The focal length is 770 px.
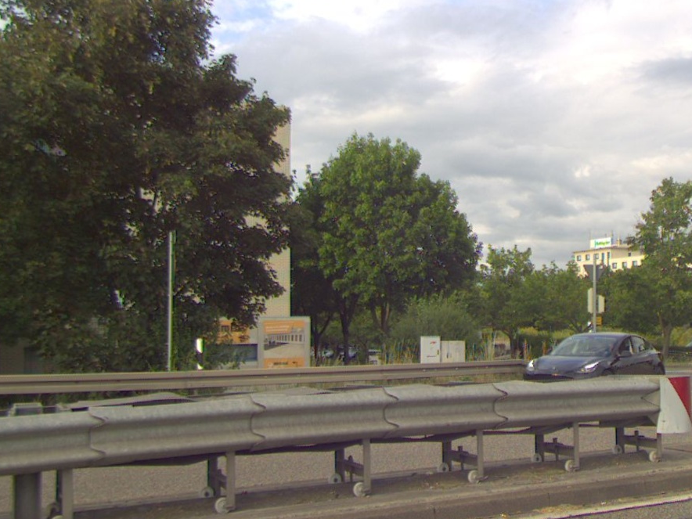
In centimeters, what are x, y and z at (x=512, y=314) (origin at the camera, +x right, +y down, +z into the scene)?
(1532, 486, 6942)

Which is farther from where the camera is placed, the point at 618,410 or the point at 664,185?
the point at 664,185

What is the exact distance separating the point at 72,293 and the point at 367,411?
12867 millimetres

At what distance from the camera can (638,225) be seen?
2132 inches

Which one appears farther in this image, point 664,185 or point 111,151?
point 664,185

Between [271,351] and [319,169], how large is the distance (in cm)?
1094

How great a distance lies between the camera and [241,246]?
725 inches

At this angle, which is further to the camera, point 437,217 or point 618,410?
point 437,217

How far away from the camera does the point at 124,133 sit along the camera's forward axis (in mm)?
16666

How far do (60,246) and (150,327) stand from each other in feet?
7.91

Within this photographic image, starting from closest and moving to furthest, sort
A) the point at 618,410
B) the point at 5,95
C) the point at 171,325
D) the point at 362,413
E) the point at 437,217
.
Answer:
1. the point at 362,413
2. the point at 618,410
3. the point at 5,95
4. the point at 171,325
5. the point at 437,217

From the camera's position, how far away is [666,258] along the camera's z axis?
5497 centimetres

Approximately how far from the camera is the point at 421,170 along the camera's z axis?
4257 centimetres

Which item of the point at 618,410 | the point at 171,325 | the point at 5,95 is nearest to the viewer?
the point at 618,410

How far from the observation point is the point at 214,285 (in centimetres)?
1783

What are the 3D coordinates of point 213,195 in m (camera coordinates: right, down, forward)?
(-2.90, -1.36, 17.87)

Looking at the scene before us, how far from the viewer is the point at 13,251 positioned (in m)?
16.4

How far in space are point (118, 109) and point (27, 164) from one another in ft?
6.61

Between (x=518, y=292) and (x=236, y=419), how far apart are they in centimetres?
6256

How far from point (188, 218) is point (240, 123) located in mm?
2955

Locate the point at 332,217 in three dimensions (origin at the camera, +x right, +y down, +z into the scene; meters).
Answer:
(-0.65, -2.24, 44.02)

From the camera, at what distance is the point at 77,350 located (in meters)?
16.3

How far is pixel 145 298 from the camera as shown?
17.3m
